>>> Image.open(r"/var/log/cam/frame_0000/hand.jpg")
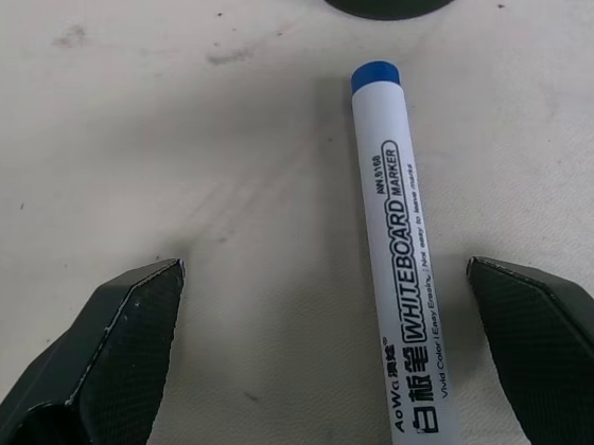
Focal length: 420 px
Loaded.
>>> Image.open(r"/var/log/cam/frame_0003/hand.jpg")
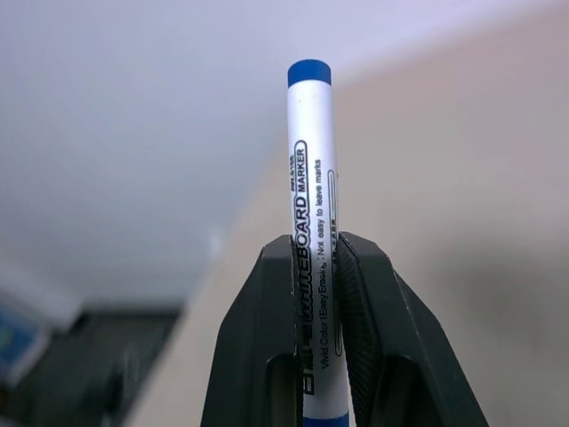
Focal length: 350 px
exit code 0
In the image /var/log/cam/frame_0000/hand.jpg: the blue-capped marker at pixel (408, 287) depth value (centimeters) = 9.4
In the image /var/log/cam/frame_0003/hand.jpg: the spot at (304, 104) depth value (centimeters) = 9.4
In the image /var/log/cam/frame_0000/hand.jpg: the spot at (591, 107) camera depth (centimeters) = 12.2
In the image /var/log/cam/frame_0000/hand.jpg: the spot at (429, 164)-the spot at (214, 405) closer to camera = spot at (214, 405)
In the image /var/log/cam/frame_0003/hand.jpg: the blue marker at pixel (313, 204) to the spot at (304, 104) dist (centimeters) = 2.7
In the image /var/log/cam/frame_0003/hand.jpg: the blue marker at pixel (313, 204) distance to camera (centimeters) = 9.1
